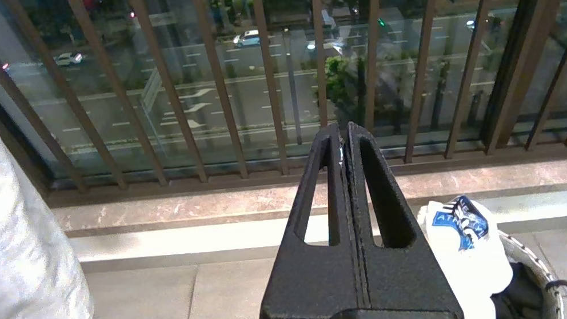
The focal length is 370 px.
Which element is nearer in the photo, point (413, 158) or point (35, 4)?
point (35, 4)

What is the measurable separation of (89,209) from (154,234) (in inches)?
9.07

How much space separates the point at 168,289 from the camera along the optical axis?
1348 millimetres

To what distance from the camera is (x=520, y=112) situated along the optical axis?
1060 millimetres

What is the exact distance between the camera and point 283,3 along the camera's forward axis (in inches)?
33.90

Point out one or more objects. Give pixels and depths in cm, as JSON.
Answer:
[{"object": "basket", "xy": [551, 298], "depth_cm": 78.4}, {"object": "t-shirt", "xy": [465, 260], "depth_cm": 80.0}]

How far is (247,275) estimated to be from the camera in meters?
1.34

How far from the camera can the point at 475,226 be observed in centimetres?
84.0

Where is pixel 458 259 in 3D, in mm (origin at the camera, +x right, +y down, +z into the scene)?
(386, 221, 797)

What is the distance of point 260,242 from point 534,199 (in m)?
0.96

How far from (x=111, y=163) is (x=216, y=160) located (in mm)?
325

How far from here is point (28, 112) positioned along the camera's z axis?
3.546 feet

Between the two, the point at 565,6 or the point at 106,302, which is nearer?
the point at 565,6

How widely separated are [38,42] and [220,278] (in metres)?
0.90

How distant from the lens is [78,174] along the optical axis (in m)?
1.26

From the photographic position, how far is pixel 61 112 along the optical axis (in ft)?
3.60

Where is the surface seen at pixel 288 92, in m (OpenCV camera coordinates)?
(0.017, -0.187, 1.038)
